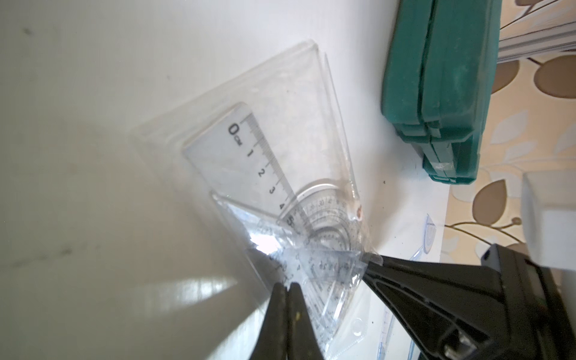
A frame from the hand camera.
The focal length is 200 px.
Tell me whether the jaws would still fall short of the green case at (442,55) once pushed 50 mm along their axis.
yep
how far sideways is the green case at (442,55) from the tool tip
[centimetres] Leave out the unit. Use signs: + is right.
10.0
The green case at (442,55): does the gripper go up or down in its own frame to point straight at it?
up
